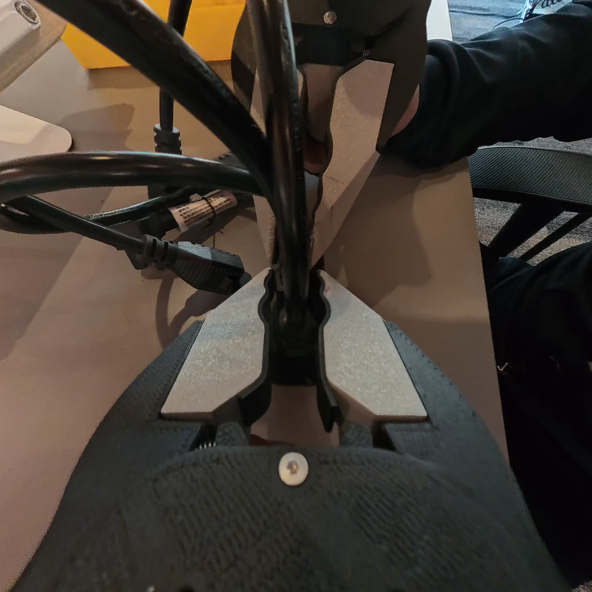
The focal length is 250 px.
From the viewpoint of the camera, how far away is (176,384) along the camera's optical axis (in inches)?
2.79

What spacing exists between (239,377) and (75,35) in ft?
1.40

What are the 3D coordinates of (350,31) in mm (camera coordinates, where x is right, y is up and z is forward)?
(25, 123, 116)

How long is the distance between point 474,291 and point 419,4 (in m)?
0.18

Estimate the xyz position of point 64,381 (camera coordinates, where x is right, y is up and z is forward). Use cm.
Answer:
(-15.5, -5.8, 16.7)

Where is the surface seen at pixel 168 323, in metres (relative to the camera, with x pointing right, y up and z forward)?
(-0.095, -0.020, 0.184)

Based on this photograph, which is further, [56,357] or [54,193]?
[54,193]

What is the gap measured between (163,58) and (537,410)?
1.140ft

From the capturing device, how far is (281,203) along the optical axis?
0.07 meters

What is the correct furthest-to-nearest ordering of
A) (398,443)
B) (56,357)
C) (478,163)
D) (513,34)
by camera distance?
1. (478,163)
2. (513,34)
3. (56,357)
4. (398,443)

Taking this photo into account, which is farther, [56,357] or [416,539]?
[56,357]

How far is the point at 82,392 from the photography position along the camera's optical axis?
165 millimetres

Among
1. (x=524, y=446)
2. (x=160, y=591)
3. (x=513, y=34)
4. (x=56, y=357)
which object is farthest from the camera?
(x=524, y=446)

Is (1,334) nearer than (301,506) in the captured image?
No

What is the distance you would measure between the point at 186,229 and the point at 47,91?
0.934ft

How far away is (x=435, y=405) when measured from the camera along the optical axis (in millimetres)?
66

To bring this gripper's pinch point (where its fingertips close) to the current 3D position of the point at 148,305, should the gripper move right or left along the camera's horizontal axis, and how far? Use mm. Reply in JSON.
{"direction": "left", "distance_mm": 112}

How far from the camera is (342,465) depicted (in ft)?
0.17

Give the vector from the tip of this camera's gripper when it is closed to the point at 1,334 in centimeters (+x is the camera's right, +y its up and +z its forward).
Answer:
(-21.2, -4.2, 2.6)

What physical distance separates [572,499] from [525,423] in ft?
0.21

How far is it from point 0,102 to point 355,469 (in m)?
0.48

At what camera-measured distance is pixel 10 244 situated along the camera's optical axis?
207 millimetres

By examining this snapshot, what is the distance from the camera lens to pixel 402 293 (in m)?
0.20

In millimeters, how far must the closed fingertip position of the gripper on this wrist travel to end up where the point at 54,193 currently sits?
249

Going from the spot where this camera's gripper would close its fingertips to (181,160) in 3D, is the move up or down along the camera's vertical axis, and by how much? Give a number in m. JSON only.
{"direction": "up", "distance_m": 0.023}

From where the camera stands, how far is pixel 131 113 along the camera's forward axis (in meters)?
0.28

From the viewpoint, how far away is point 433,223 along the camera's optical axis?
22.3 centimetres
